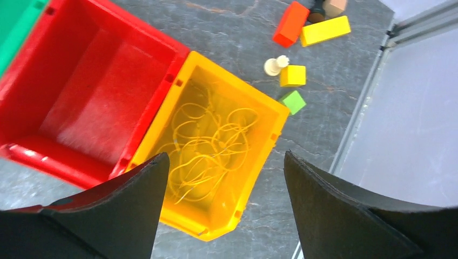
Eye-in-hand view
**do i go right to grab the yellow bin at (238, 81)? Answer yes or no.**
Yes.

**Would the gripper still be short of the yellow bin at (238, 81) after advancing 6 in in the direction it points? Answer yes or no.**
No.

